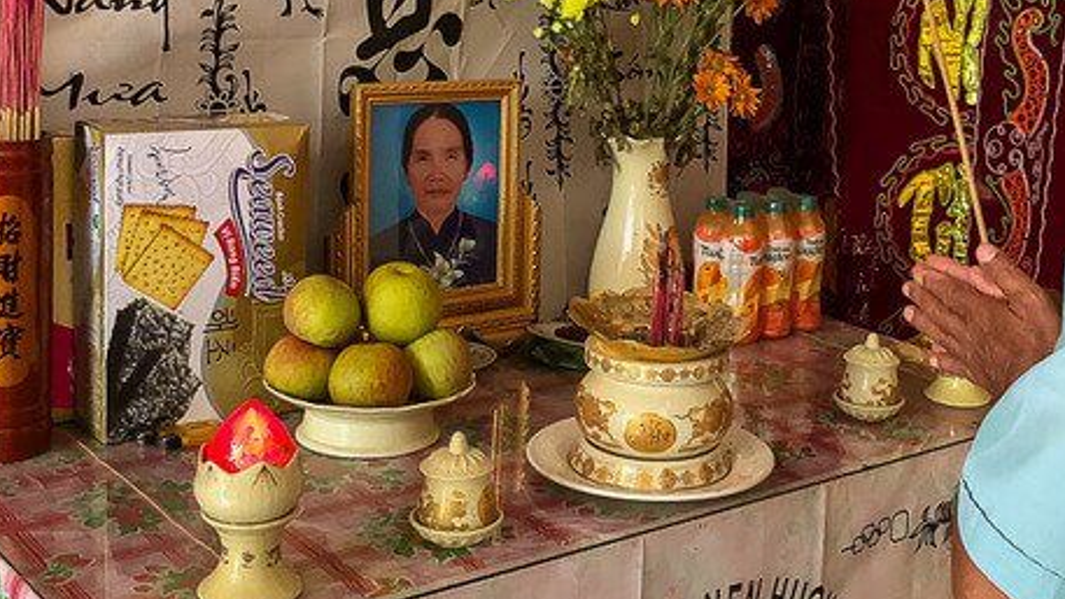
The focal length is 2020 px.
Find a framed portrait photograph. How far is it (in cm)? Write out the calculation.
Location: (448, 196)
Edges: (401, 82), (502, 334)
Size in pixels = sqrt((502 - 401)**2 + (334 - 82)**2) = 271 px
Actual size ~ 30.4 cm
Depth = focal length * actual size / size in pixels = 2020 * 30.4 / 271 = 226.6 cm
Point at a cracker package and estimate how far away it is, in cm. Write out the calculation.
Location: (185, 264)
Edges: (138, 437), (224, 120)
Size in pixels = sqrt((224 - 138)**2 + (437 - 120)**2) = 328 px
Actual size ~ 32.1 cm
Depth = focal length * actual size / size in pixels = 2020 * 32.1 / 328 = 197.7 cm
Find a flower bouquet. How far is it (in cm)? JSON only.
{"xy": [649, 47], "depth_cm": 242.0}
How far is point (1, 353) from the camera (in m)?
1.883
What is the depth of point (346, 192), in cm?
225.6
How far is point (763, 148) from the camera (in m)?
2.971
